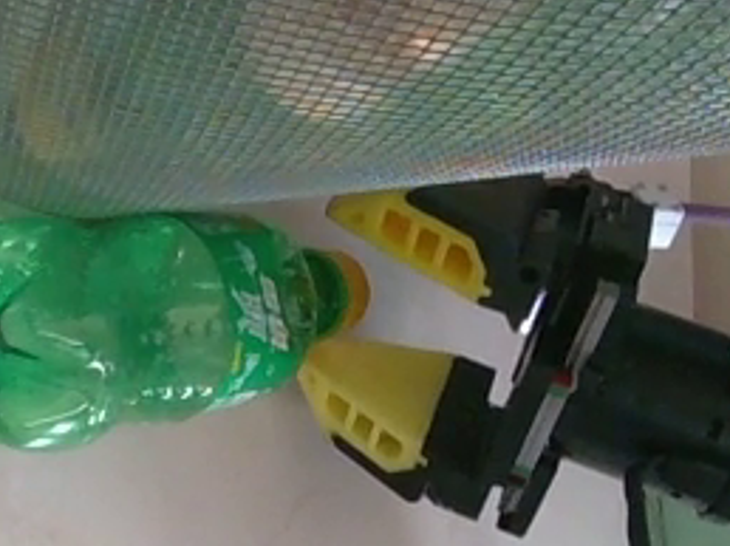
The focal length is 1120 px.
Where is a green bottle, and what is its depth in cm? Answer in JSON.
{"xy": [125, 326], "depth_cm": 29.0}
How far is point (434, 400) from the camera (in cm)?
38.8
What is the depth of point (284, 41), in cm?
19.8
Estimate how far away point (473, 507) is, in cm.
36.6
